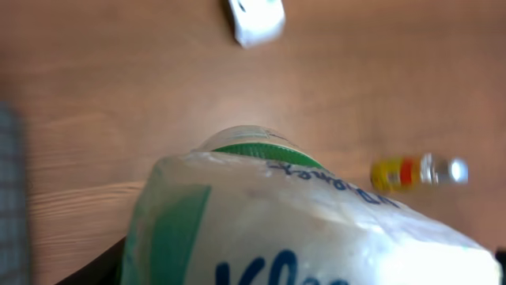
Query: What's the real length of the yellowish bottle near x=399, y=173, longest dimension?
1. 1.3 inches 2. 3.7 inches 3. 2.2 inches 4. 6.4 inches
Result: 4.
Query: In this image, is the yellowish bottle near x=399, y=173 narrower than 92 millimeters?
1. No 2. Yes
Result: 2.
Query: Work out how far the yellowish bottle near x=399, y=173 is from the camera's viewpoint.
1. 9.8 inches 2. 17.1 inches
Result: 2.
